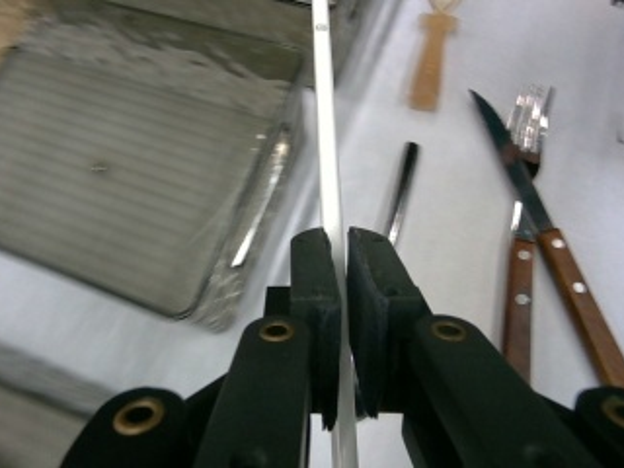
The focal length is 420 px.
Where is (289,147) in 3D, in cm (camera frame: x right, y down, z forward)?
(-1.5, -5.9, 28.9)

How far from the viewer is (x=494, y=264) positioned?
26.0 centimetres

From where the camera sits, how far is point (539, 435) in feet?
0.16

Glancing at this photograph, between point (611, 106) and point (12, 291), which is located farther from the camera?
point (611, 106)

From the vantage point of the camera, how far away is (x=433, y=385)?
60 mm

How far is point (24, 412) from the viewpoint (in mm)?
240

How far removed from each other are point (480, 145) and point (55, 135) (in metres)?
0.30

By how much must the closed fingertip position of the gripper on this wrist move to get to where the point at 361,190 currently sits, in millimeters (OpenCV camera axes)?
(26, -37, 166)

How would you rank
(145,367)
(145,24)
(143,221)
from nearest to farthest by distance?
(145,367) → (143,221) → (145,24)

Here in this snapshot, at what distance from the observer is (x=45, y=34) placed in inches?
12.56

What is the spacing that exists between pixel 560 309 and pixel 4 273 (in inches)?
13.70

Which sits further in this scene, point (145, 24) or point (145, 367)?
point (145, 24)

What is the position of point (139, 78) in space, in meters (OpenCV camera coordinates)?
(-0.129, -0.116, 0.312)

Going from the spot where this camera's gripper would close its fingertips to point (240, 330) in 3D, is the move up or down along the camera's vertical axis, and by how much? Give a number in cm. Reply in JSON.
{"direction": "down", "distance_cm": 5.0}

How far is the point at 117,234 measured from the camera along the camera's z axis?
0.898 feet

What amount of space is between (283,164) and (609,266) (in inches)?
8.29

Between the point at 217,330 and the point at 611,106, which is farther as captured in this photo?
the point at 611,106

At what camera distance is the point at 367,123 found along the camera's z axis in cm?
29.6

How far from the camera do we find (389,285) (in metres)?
0.08

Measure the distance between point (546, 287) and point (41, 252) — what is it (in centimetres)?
31.8

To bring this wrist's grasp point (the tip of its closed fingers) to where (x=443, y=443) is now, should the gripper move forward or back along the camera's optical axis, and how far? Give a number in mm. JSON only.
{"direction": "back", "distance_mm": 55}

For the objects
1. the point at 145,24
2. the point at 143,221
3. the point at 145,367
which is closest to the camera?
the point at 145,367

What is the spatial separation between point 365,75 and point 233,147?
110mm

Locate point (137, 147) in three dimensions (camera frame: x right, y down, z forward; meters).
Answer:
(-0.123, -0.061, 0.295)

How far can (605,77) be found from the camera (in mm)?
300

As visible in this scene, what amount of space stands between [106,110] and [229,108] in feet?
0.30

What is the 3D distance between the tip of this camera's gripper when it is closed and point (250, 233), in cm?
16.3
